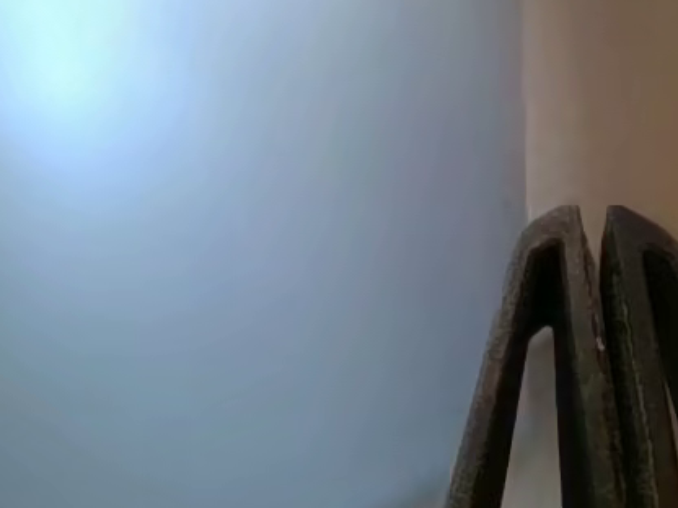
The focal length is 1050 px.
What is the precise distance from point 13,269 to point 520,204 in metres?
0.44

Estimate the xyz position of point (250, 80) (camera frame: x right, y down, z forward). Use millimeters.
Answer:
(-61, -124, 782)

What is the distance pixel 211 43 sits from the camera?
0.75 meters

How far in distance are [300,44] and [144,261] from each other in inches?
7.97

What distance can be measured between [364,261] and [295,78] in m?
0.20

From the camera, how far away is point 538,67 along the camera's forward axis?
0.95 m

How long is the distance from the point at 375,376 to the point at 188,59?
0.40 meters

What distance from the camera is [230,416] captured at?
974 mm

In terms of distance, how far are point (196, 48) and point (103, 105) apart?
7.3 centimetres

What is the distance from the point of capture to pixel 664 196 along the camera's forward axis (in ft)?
3.90

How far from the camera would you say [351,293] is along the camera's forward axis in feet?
3.12

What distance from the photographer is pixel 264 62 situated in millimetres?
778

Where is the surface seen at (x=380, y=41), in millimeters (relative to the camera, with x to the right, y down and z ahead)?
(33, -161, 811)

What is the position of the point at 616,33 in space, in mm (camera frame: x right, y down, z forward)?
(264, -211, 987)

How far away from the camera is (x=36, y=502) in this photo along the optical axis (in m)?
0.93

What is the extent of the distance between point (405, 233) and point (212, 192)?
19.2 centimetres

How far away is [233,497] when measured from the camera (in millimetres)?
1038

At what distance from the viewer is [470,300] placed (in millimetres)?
1029
